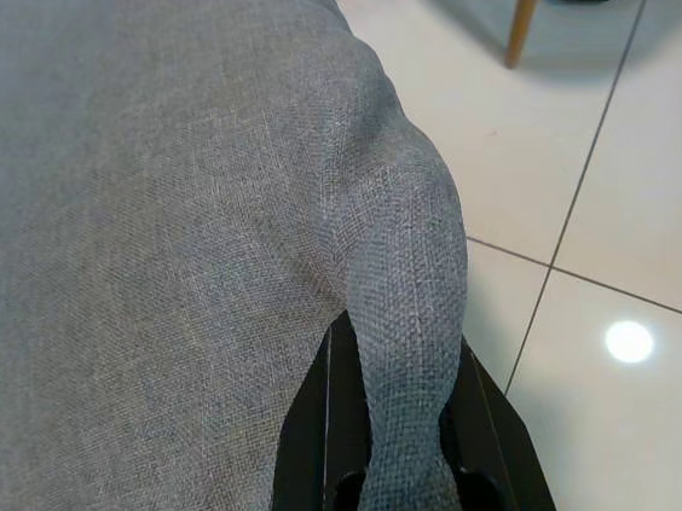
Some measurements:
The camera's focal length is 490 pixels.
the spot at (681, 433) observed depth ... 0.638 m
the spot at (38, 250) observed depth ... 0.164 m
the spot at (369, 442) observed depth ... 0.070 m
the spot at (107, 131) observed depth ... 0.175 m
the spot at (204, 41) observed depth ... 0.181 m
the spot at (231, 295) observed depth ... 0.125 m
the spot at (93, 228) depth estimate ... 0.155 m
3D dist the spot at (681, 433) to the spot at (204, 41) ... 0.746 m
